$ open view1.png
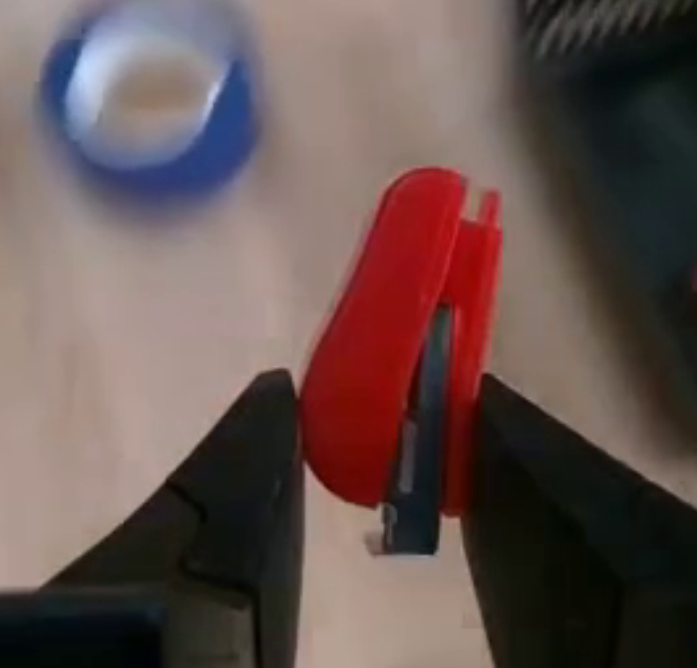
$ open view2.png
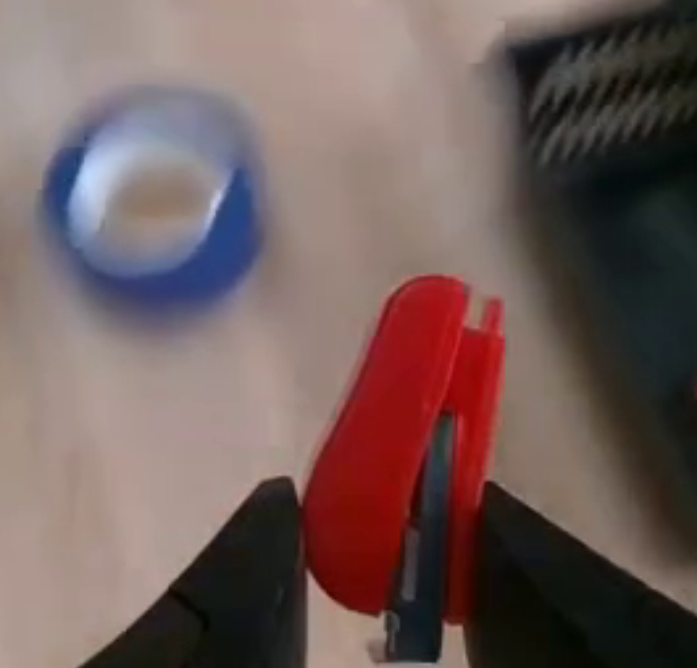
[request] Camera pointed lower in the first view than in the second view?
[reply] yes
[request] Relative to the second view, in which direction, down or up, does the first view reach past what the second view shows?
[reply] down
